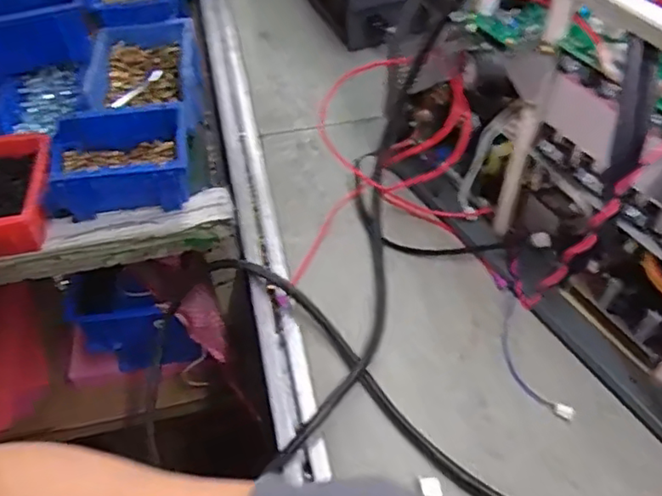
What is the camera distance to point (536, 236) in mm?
626

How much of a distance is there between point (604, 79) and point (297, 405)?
0.38 meters

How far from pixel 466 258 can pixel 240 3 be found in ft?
2.13

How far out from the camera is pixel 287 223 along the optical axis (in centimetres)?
70.0

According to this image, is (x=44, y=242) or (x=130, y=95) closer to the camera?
(x=44, y=242)

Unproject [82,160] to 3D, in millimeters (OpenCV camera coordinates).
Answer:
(-282, -99, 689)

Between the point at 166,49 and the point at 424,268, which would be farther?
the point at 166,49

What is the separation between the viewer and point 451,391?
57.2 cm

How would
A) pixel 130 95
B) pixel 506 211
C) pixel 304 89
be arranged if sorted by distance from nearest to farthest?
pixel 506 211, pixel 130 95, pixel 304 89

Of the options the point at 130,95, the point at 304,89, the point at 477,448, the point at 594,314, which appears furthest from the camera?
the point at 304,89

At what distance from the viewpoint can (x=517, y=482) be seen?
512mm

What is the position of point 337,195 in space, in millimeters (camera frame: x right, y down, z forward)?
(8, -61, 707)

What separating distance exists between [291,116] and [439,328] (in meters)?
0.38

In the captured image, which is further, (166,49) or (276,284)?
(166,49)

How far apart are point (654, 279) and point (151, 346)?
0.63 m

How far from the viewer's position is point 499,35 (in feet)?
1.66

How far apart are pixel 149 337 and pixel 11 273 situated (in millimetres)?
225

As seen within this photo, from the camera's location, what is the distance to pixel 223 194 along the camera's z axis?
0.71m

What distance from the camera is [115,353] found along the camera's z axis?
87.1cm

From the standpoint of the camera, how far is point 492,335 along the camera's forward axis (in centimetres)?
59.8

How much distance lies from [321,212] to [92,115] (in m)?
0.28

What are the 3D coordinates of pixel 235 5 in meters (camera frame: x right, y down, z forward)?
(-0.162, -0.413, 1.035)

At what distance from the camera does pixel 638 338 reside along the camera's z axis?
557mm
